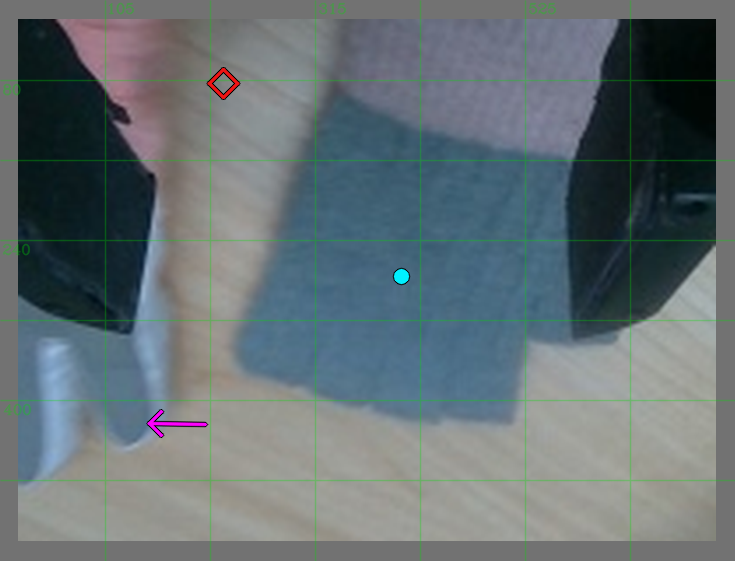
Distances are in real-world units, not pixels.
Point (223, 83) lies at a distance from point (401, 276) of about 71 mm.
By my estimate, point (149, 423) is 244 mm from the camera.
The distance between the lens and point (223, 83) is 204 mm.
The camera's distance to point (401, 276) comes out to 222 mm.
